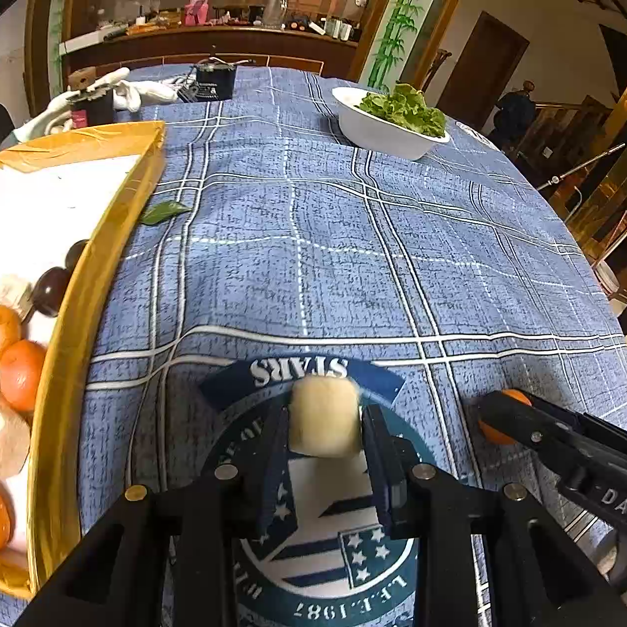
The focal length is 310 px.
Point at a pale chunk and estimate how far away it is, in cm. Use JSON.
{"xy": [323, 408], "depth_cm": 11.4}
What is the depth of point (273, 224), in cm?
19.1
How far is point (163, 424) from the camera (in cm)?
10.6
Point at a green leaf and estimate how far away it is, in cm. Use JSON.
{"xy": [160, 211], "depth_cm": 17.5}
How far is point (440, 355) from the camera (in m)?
0.176
